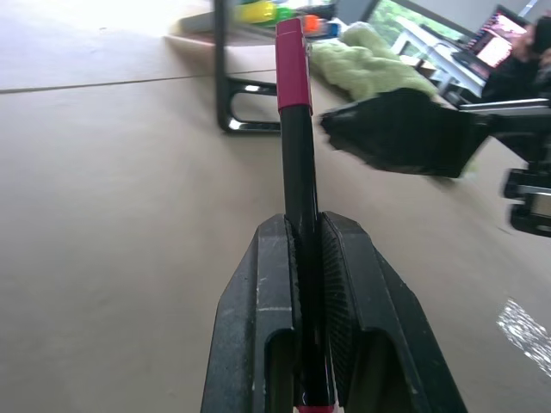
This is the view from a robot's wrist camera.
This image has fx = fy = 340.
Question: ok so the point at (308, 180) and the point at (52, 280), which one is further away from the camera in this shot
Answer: point at (52, 280)

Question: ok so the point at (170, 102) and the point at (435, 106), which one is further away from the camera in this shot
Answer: point at (170, 102)

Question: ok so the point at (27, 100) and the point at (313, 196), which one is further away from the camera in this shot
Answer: point at (27, 100)

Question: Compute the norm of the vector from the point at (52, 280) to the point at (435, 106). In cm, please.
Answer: 17.0

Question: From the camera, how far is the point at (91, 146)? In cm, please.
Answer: 18.3

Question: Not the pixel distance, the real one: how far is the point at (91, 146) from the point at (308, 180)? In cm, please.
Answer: 14.0

